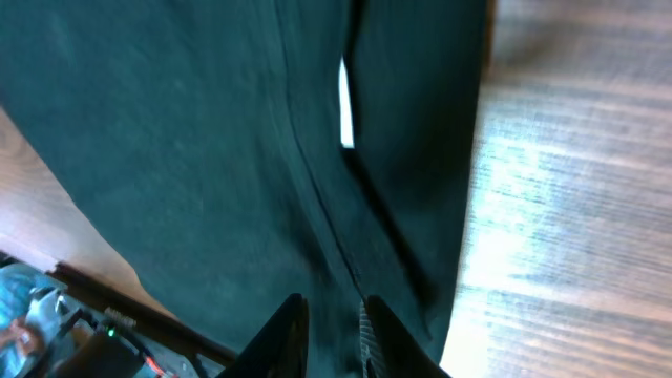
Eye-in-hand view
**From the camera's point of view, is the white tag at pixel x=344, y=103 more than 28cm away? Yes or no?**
no

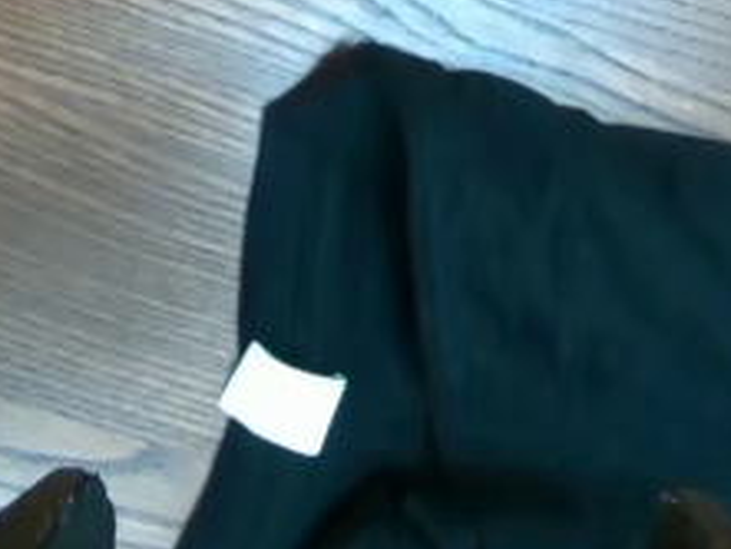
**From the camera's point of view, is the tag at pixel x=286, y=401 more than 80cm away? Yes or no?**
no

